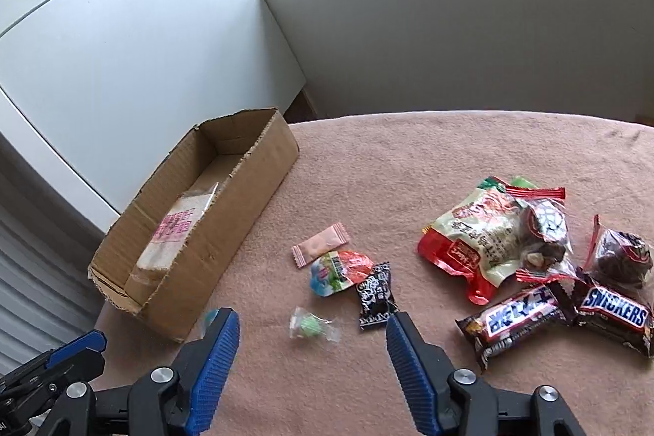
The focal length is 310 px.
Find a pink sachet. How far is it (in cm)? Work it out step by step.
Position in the image: (321, 244)
Edge pixels: (293, 259), (345, 231)
Size in the image = sqrt((345 - 293)^2 + (259 - 231)^2) = 59 px
Real size: about 5.1 cm
Depth = focal length * real size / size in the image = 310 * 5.1 / 59 = 26.8 cm
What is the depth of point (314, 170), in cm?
32.8
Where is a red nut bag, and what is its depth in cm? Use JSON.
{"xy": [473, 239], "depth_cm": 19.3}
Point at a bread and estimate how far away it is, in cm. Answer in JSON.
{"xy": [169, 242], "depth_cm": 28.7}
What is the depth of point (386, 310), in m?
0.202
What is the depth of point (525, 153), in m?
0.229
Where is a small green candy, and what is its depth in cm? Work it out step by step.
Position in the image: (311, 326)
Edge pixels: (289, 322), (334, 326)
Size in the image = sqrt((334 - 289)^2 + (326 - 322)^2) = 45 px
Real size: about 3.3 cm
Depth = focal length * real size / size in the image = 310 * 3.3 / 45 = 22.7 cm
